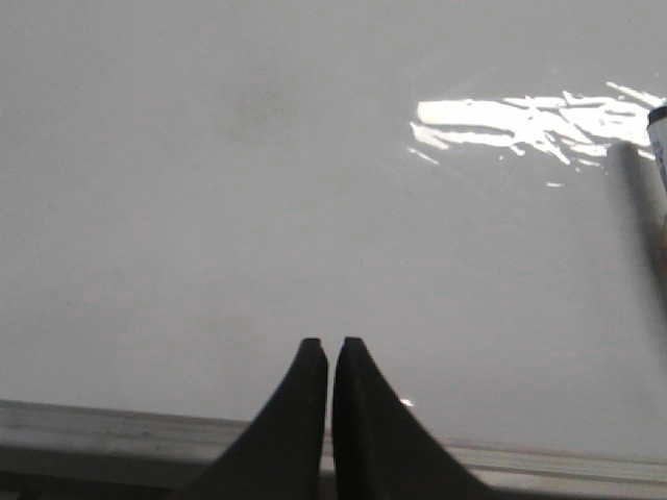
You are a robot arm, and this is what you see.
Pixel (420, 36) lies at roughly 0.279 m from the camera.
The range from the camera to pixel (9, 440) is 0.229 m.
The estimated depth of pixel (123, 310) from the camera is 0.250 m.
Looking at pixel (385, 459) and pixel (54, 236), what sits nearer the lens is pixel (385, 459).
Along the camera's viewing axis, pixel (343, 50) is 0.280 m out.
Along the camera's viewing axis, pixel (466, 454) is 0.227 m out.
